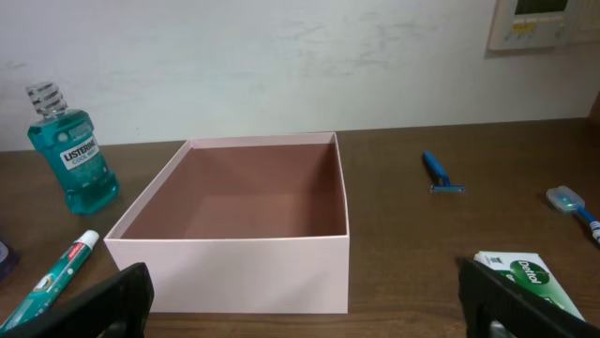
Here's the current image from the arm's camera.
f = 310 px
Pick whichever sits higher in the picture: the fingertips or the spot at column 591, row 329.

The fingertips are higher in the picture.

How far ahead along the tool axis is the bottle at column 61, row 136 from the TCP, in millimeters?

Counting only the direction the gripper points, the bottle at column 61, row 136 is ahead of the jaw tips by 290 mm.

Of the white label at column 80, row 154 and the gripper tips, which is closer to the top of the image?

The white label at column 80, row 154 is nearer the top of the image than the gripper tips.

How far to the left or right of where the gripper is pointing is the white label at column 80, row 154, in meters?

The horizontal offset in the image from the tool tip to the white label at column 80, row 154 is 0.291 m left.

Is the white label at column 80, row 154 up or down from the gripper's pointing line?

In the tool frame, pointing straight at the white label at column 80, row 154 requires the gripper to move down.

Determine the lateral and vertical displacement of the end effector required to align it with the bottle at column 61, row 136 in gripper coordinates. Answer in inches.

To line the gripper up with the bottle at column 61, row 136 in its own frame, it should move 11.9 in left and 2.0 in down.

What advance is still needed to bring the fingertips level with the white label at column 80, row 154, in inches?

The forward offset of the white label at column 80, row 154 from the gripper's fingertips along the approach axis is 11.8 in.

